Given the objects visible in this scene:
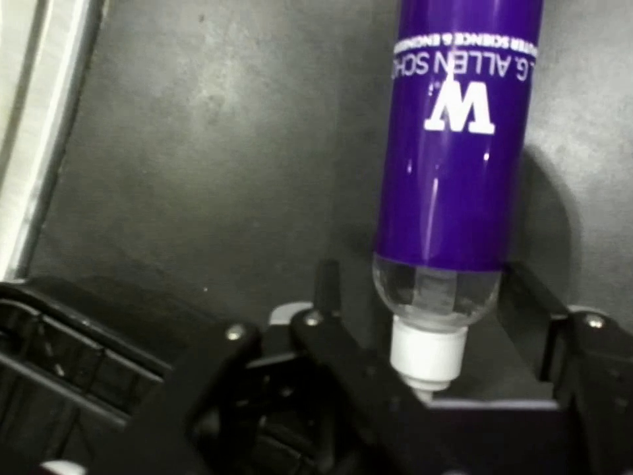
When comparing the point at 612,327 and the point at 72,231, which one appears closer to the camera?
the point at 612,327

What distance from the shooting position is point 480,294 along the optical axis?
0.150m

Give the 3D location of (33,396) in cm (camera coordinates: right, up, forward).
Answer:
(-11.8, -6.7, 20.8)

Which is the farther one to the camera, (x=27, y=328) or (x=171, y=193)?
(x=171, y=193)

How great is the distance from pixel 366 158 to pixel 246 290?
0.079 metres

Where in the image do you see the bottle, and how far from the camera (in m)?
(457, 178), 0.141 m

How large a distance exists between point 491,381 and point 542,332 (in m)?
0.082

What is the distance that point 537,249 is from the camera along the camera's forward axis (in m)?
0.195

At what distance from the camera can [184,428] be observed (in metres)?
0.086

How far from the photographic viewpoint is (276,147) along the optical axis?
20.7 centimetres

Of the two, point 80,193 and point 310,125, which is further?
point 80,193

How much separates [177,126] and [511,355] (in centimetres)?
17.4

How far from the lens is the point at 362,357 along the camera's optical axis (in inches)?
3.88

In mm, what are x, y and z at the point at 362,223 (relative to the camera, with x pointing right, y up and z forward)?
(20, 6, 206)

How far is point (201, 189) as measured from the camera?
0.707 feet

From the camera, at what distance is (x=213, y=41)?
0.205 meters

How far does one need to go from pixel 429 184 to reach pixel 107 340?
0.411ft

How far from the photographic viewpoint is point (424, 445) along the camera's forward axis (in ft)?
0.238
